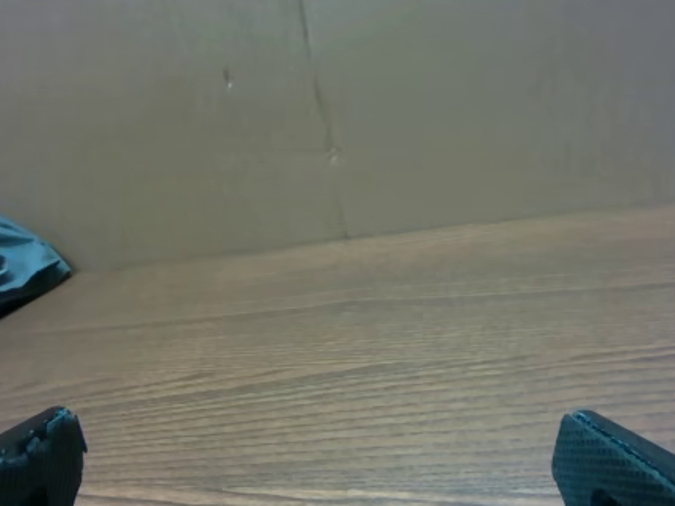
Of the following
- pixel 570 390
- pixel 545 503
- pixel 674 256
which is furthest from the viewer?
pixel 674 256

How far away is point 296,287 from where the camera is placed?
1.852 ft

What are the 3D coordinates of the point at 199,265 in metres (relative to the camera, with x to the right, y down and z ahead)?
(-0.185, 0.017, 0.675)

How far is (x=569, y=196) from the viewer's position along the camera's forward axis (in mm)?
592

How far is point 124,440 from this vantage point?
38.8 centimetres

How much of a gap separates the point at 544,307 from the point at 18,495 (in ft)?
1.42

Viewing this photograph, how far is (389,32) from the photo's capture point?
537 mm

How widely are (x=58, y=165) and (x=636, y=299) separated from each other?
0.68m

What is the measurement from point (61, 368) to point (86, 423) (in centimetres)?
11.3

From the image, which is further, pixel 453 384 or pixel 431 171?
pixel 431 171

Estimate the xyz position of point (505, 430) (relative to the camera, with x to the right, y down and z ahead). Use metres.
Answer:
(0.108, 0.114, 0.331)

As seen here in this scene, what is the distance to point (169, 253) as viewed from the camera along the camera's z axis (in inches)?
27.57

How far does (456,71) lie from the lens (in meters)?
0.55

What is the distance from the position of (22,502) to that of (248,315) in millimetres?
457

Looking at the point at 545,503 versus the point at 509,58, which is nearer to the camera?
the point at 545,503

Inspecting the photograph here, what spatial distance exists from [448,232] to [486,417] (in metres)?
0.31

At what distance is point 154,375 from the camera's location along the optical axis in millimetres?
463

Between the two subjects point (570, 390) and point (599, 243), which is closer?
point (570, 390)

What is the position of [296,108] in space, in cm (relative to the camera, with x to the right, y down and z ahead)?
(-4.7, -16.7, 58.7)

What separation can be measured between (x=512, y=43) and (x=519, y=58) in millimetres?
17

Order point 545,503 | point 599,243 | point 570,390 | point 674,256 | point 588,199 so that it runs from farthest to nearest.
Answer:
point 588,199 → point 599,243 → point 674,256 → point 570,390 → point 545,503

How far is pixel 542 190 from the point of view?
59.3 cm

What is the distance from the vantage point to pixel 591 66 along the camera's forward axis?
52.9 cm
